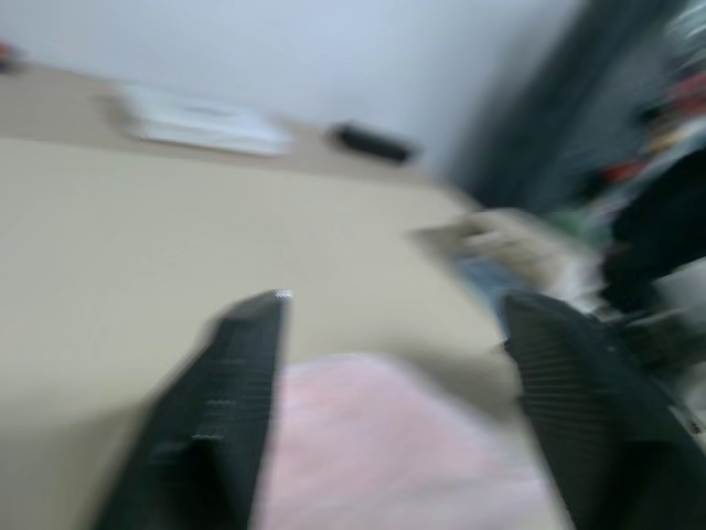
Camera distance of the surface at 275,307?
9.3 centimetres
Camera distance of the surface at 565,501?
7.5 centimetres
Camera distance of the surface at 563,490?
7.5 centimetres
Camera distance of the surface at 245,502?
7.0 centimetres
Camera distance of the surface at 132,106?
45.1 centimetres
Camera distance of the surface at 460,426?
30.1 centimetres
